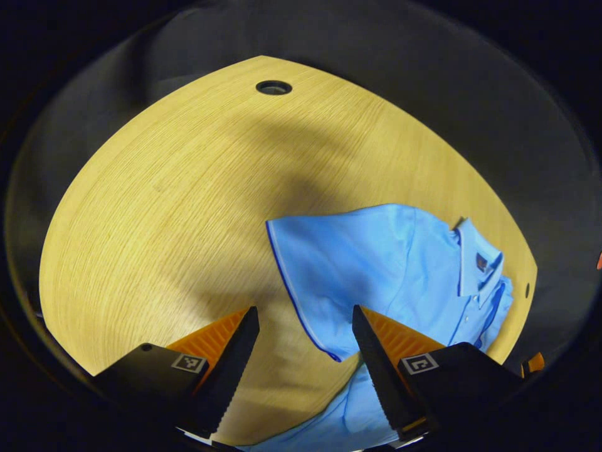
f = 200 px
| the point at (447, 147) to the point at (313, 245) depth separation | 10.6cm. |
| closest to lens, the point at (146, 148) or the point at (364, 130) | The point at (146, 148). |
| the point at (236, 278) camera depth | 15.3cm. |
| range to the point at (387, 122) | 25.4cm. |
| the point at (318, 129) z-depth | 21.6cm. |
